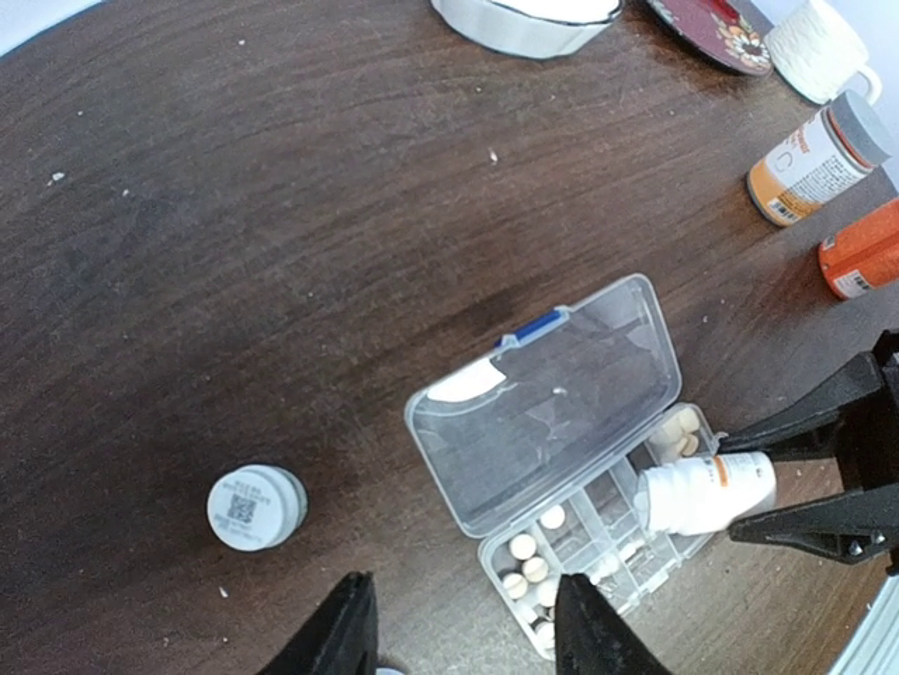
Printed on a clear overhead transparency and flipped over, which side of the white cap at <257, 505> would the small bottle at <844, 141> show up on, left or right?
left
Seen from behind a backlit sign showing this photo, does the small bottle at <844, 141> appear to the left or right of the white cap at <257, 505>?
left
Which side border of the image, left or right, has less space between it and the white bottle at <694, 495>?
right
Would the camera flash's light be weaker by the time it reached the small bottle at <844, 141> than at the white cap at <257, 505>?
yes
Would panning the wrist camera slightly left bring the white bottle at <694, 495> nearer the image centre?
no
